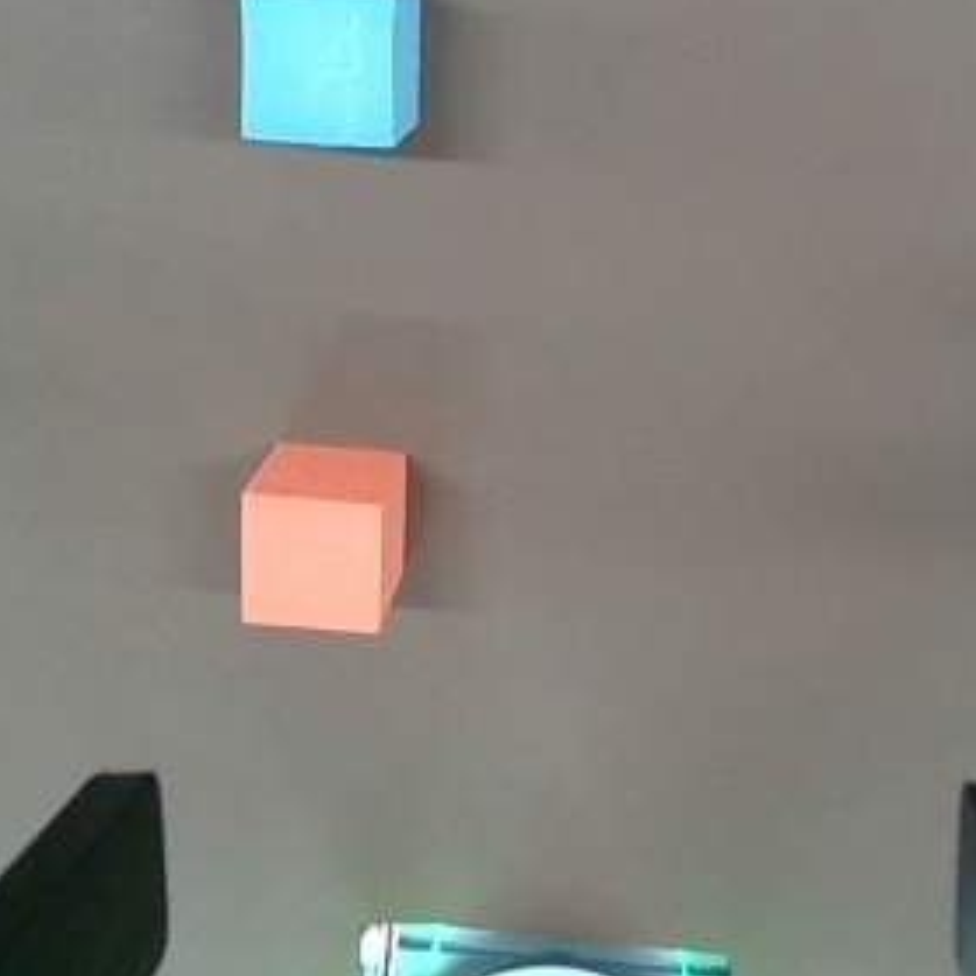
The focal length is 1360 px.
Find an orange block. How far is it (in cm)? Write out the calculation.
Position in the image: (323, 508)
Endpoints: (323, 446), (323, 627)
Size in pixels = 627 − 446 = 181 px
Actual size ≈ 8.2 cm
Distance from the camera = focal length × actual size / size in pixels = 1360 × 8.2 / 181 = 61.6 cm
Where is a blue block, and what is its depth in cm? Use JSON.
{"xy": [330, 43], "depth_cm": 51.0}
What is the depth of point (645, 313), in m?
0.608
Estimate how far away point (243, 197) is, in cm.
59.1
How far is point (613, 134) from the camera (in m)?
0.584
